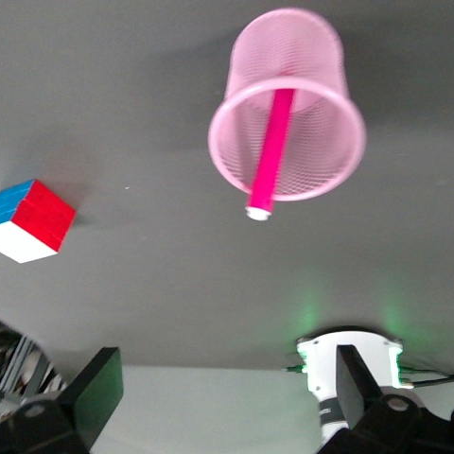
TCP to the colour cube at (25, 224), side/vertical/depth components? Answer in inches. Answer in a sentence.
Relative to the gripper's fingertips, the colour cube at (25, 224) is positioned 8.7 inches to the left, 2.0 inches up and 8.2 inches forward.

